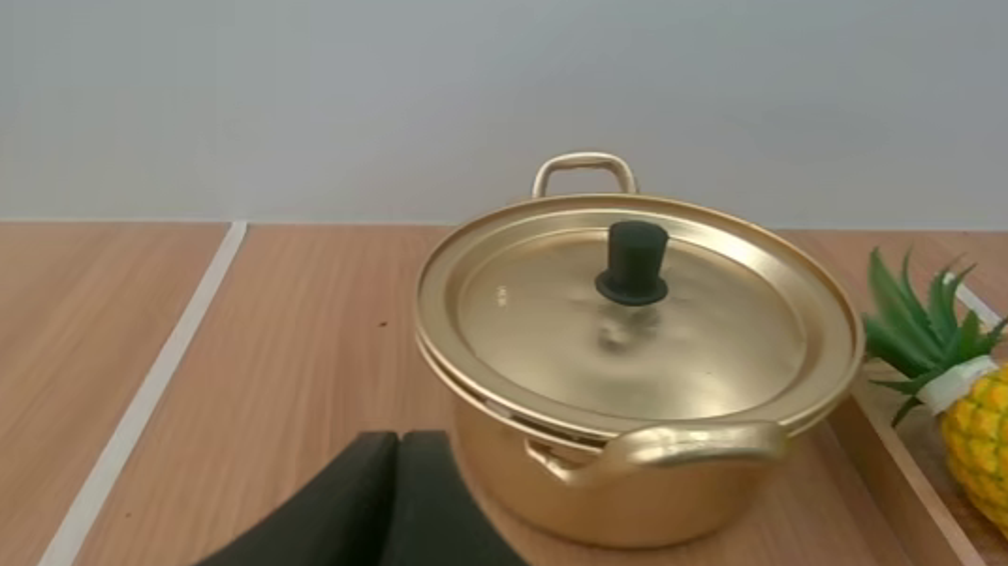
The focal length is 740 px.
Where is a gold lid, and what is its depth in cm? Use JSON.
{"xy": [749, 335], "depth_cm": 27.2}
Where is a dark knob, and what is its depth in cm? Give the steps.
Position in the image: (632, 283)
Opposite edges: (631, 220), (631, 305)
Size in pixels = 305 - 220 = 85 px
Actual size ~ 3.2 cm
Distance from the camera = focal length * actual size / size in pixels = 740 * 3.2 / 85 = 27.9 cm
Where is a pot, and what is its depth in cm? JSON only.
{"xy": [636, 348], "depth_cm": 26.2}
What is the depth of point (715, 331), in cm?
27.1
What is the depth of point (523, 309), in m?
0.284
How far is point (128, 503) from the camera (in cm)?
29.0
